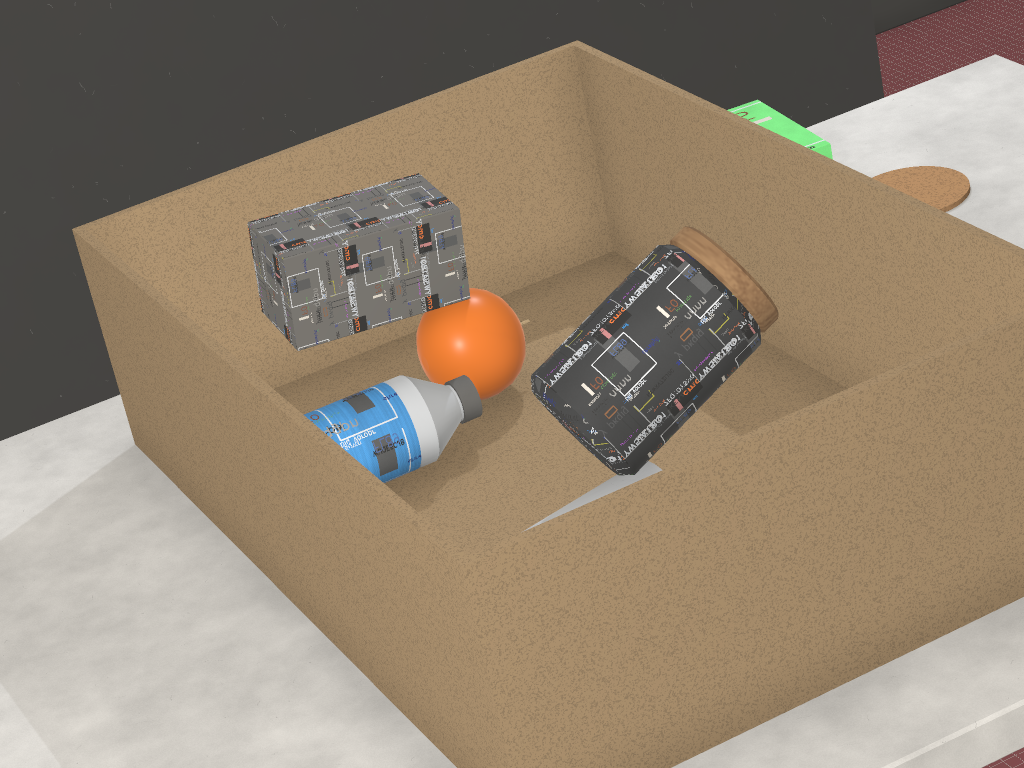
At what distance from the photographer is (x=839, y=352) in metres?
1.791

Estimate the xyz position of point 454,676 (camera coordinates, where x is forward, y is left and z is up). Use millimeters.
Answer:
(1447, 30, -155)

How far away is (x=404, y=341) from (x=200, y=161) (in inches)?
12.30

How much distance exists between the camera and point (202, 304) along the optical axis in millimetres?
1916

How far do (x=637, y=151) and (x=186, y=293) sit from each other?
0.337 m

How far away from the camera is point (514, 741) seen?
141.5cm

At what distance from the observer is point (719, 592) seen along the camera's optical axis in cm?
144.5

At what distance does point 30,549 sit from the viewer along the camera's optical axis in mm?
1827

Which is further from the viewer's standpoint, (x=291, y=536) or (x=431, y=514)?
(x=431, y=514)

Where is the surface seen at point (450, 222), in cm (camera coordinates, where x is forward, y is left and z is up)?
(182.1, 4.1, 10.8)

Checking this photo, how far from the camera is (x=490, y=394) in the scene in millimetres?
1865

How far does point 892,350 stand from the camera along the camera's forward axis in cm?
172.5

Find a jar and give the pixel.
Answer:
(655, 350)

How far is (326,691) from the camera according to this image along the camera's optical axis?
5.258 ft

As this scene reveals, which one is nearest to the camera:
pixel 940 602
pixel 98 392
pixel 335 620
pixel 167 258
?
pixel 940 602

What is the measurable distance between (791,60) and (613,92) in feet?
1.674

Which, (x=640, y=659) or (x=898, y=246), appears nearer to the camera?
(x=640, y=659)

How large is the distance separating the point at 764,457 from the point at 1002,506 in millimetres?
170
